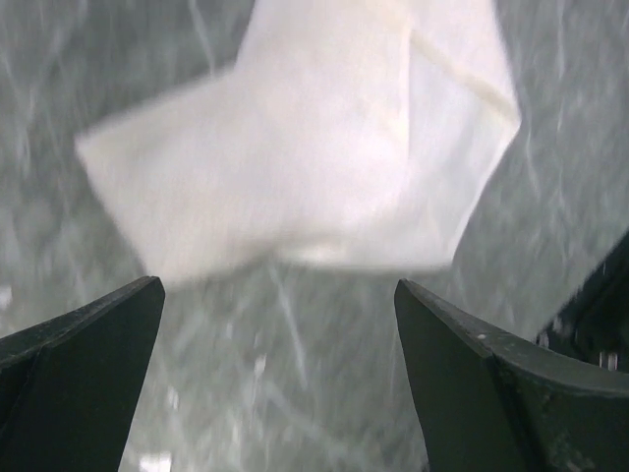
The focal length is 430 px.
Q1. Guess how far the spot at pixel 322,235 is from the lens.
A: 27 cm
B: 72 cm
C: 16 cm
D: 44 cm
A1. A: 27 cm

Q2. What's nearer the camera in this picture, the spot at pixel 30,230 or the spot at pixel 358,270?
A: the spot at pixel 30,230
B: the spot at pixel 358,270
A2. A: the spot at pixel 30,230

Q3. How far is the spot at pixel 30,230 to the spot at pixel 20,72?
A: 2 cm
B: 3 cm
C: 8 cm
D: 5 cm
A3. C: 8 cm

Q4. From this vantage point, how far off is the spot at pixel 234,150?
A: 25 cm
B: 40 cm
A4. A: 25 cm

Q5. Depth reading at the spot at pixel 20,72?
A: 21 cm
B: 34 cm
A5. A: 21 cm

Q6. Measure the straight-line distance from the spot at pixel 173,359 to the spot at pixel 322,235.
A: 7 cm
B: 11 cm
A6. B: 11 cm

